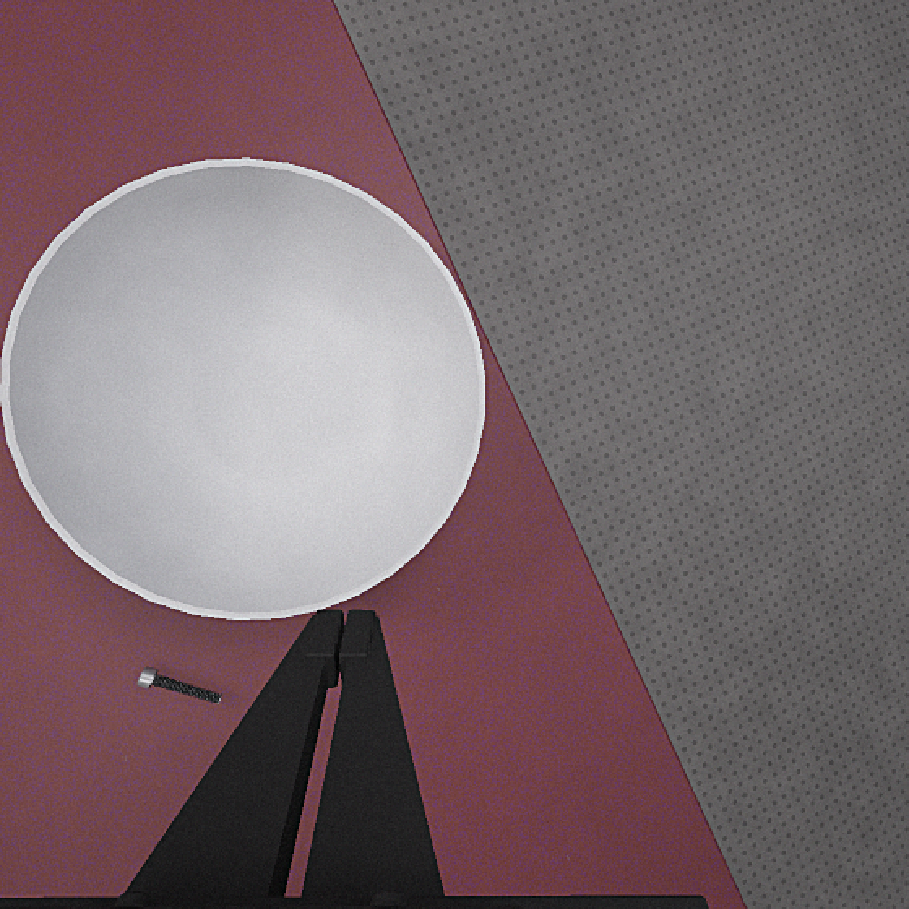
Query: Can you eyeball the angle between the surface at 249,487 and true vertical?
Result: 78°
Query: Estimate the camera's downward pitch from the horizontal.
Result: 78°
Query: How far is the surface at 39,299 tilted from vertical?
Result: 19°
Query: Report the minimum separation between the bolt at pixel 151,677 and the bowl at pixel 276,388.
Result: 7 cm
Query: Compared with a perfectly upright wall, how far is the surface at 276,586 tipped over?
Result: 27°
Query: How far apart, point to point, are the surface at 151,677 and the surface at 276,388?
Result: 15 cm
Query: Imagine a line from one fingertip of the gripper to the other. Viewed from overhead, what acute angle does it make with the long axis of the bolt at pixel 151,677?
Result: 21°
